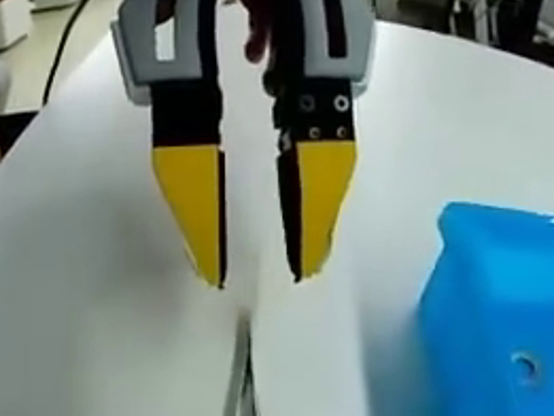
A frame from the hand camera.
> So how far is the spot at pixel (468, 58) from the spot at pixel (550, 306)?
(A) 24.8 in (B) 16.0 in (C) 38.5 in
B
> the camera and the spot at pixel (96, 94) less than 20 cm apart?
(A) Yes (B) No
B
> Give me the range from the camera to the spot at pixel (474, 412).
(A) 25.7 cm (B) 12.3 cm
B
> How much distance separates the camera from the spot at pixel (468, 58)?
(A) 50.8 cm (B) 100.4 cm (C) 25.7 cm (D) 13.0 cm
A
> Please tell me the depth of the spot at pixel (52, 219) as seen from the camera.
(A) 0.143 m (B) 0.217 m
B
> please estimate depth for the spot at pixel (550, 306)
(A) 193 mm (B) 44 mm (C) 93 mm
A
